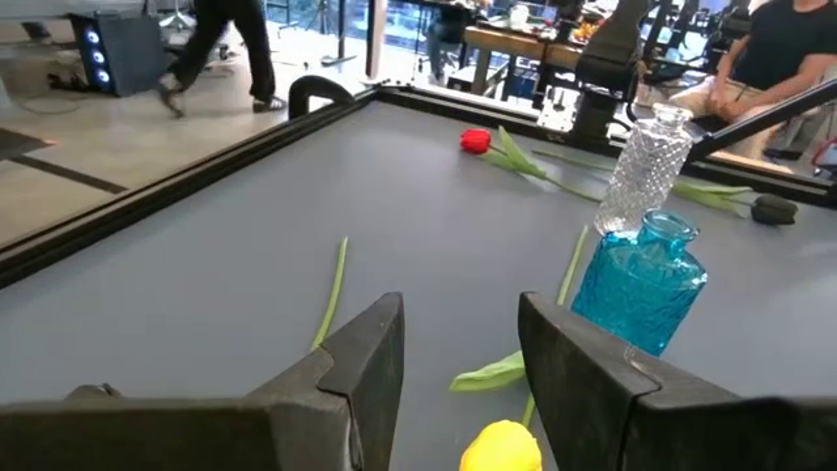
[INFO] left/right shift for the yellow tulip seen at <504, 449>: right 1.1 inches
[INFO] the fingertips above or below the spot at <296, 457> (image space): above
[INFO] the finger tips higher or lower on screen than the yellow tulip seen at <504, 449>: higher
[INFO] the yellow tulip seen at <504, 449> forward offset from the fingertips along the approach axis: 2.3 inches
